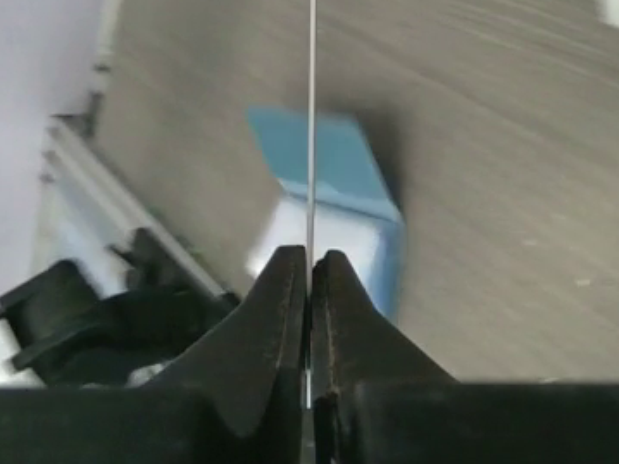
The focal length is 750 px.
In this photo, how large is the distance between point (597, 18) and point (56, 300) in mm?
407

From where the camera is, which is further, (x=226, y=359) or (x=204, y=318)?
(x=204, y=318)

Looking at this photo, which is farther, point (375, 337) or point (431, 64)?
point (431, 64)

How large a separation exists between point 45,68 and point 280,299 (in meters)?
0.742

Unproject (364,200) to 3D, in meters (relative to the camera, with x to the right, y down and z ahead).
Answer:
(0.034, -0.020, 0.460)

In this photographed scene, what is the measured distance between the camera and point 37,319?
0.537 meters

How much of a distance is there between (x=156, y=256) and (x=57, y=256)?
22.7 cm

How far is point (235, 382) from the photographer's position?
82 millimetres

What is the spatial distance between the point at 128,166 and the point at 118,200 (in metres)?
0.039

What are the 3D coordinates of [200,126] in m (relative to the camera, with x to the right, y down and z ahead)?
(-0.088, -0.086, 0.602)

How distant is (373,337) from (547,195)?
0.995ft

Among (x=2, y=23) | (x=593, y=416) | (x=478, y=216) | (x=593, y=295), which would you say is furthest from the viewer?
(x=2, y=23)

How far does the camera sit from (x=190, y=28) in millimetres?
597

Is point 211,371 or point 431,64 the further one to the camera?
point 431,64

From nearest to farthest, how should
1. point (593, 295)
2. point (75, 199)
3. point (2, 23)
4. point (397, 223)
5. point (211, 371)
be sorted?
point (211, 371), point (593, 295), point (397, 223), point (2, 23), point (75, 199)

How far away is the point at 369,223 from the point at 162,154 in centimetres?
26.0

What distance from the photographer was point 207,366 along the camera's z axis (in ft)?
0.286

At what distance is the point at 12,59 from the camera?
0.749 m

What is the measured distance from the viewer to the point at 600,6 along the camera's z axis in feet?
1.122

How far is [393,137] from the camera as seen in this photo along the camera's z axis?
44.9cm

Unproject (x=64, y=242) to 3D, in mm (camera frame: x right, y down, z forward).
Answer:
(-265, 10, 816)

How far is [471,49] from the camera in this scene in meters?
0.398

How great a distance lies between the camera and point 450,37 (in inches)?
16.04
